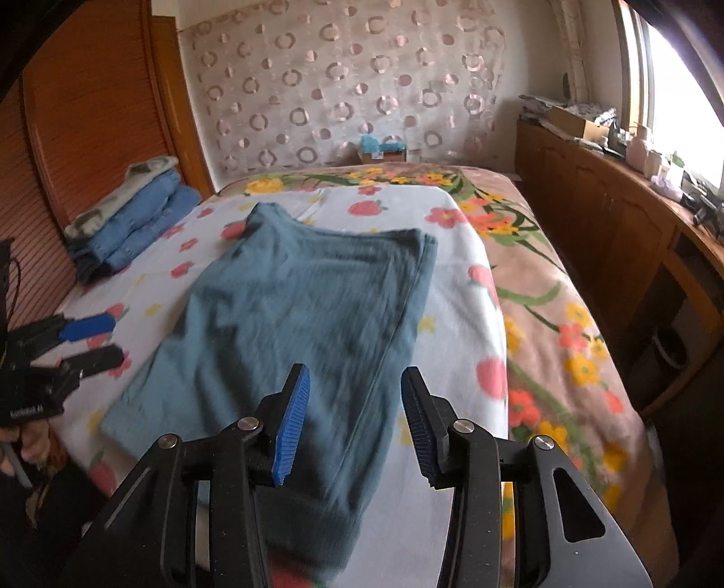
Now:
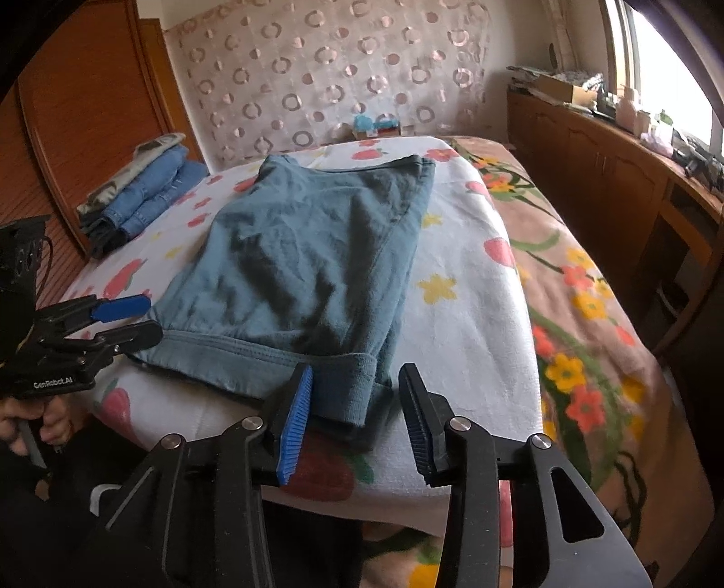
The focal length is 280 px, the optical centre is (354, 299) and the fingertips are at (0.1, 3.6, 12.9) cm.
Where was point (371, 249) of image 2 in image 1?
[360, 383]
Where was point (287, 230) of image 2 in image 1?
[266, 325]
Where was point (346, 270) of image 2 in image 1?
[329, 399]
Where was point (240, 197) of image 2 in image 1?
[224, 258]
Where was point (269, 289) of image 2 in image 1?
[245, 405]
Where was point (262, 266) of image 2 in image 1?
[238, 374]
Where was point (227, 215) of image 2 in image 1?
[205, 290]
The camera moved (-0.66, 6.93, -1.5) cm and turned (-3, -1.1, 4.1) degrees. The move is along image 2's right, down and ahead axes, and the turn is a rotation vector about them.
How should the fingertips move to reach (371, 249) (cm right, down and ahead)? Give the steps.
In image 1: (360, 383)
Lens distortion: small
With the camera's turn undone = (360, 383) rotated by (3, 1.1, -4.1) degrees = (371, 367)
Shift in y = 367 − 249 = 118 px
Pixels from centre = 367 − 299 = 68 px
Depth = (focal length × move down − pixels from centre × move ahead) ÷ shift = (280 × 6.93 − 68 × (-1.5)) ÷ 118 = (1940.4 − (-102)) ÷ 118 = 2042.4 ÷ 118 = 17.3 cm
Right of the camera = (x − centre x) × depth ÷ focal length = (371 − 354) × 17.3 ÷ 280 = 1.1 cm
Down from the camera = (y − centre y) × depth ÷ focal length = (249 − 299) × 17.3 ÷ 280 = -3.1 cm
From the fingertips = (right, down, depth) − fingertips = (1.1, -3.1, 17.3) − (0.1, 3.6, 12.9) = (1.0, -6.7, 4.4) cm
Is that point where the fingertips would close? no
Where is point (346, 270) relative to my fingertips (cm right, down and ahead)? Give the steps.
In image 1: (329, 399)
Lens distortion: small
With the camera's turn undone = (329, 399) rotated by (3, 1.1, -4.1) degrees = (341, 384)
Shift in y = 384 − 270 = 114 px
Pixels from centre = 384 − 299 = 85 px
Depth = (focal length × move down − pixels from centre × move ahead) ÷ shift = (280 × 6.93 − 85 × (-1.5)) ÷ 114 = (1940.4 − (-127.5)) ÷ 114 = 2067.9 ÷ 114 = 18.1 cm
Right of the camera = (x − centre x) × depth ÷ focal length = (346 − 354) × 18.1 ÷ 280 = -0.5 cm
Down from the camera = (y − centre y) × depth ÷ focal length = (270 − 299) × 18.1 ÷ 280 = -1.9 cm
From the fingertips = (right, down, depth) − fingertips = (-0.5, -1.9, 18.1) − (0.1, 3.6, 12.9) = (-0.6, -5.5, 5.2) cm
Is that point where the fingertips would close? no
